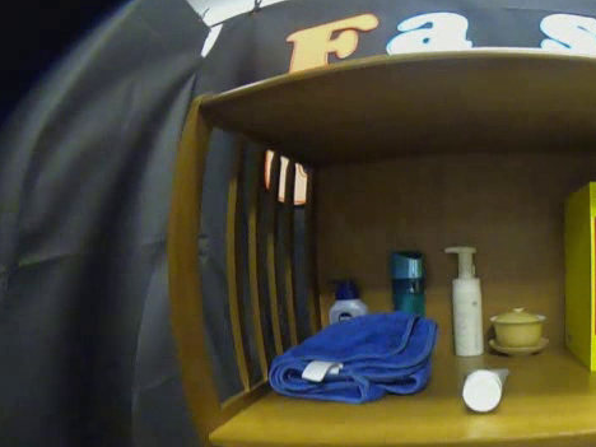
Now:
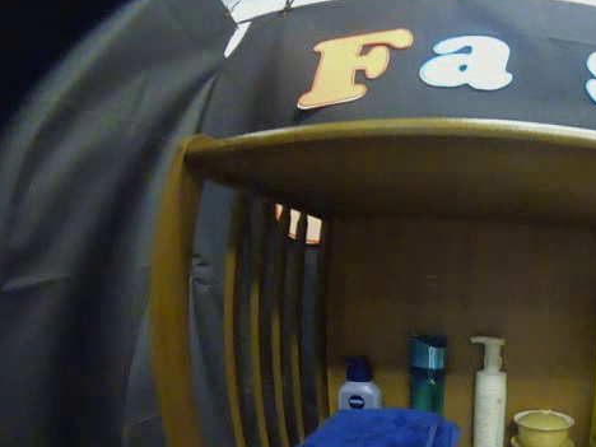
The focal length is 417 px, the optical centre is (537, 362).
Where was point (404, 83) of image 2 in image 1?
[372, 55]
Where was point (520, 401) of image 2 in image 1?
[495, 306]
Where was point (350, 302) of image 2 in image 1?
[337, 234]
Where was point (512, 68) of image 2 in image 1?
[471, 36]
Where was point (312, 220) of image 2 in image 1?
[300, 167]
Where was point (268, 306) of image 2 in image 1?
[264, 230]
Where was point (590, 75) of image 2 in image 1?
[544, 36]
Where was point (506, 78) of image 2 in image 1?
[464, 41]
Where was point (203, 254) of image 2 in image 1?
[200, 226]
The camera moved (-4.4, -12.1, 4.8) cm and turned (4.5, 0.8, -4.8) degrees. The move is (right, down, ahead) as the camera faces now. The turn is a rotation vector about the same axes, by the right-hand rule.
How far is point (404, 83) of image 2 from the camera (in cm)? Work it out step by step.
In image 1: (372, 55)
Lens distortion: too large to triangulate
Depth by eye ≈ 67.2 cm
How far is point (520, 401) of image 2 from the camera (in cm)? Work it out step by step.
In image 1: (495, 306)
Lens distortion: too large to triangulate
Depth by eye ≈ 63.9 cm
